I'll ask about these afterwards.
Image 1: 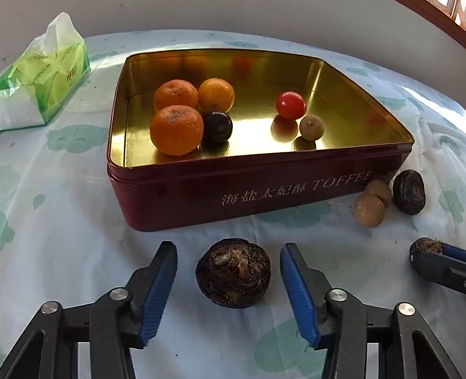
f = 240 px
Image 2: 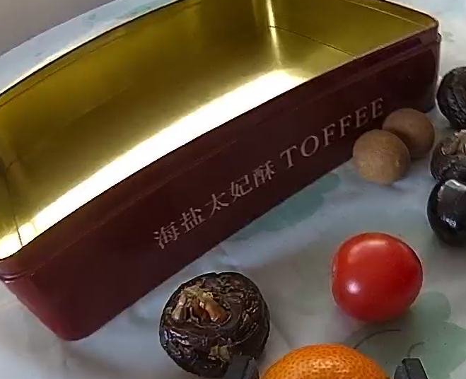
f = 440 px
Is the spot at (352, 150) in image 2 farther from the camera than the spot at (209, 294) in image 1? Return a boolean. True
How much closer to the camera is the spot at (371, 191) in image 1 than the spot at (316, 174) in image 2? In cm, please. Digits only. 3.4
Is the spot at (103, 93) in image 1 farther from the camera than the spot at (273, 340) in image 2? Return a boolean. True
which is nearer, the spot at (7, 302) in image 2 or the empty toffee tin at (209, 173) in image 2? empty toffee tin at (209, 173) in image 2
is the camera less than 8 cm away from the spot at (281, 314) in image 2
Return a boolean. False
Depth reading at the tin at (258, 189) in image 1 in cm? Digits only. 13.9
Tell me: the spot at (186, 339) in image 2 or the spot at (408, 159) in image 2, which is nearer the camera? spot at (186, 339) in image 2
